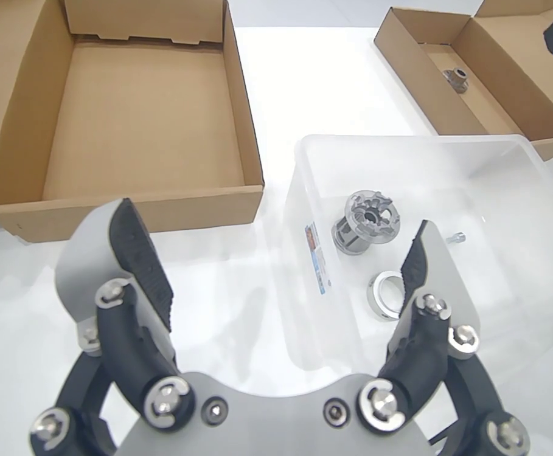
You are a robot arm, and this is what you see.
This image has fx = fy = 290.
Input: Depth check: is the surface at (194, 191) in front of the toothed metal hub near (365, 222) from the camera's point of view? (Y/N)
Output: Y
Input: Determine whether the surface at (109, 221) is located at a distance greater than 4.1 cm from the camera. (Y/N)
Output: Y
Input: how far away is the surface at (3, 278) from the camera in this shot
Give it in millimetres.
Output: ~244 mm
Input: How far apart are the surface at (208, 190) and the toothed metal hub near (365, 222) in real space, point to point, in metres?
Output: ~0.151 m
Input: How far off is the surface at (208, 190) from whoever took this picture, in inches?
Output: ~9.8 in
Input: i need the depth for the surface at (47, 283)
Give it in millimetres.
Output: ~251 mm
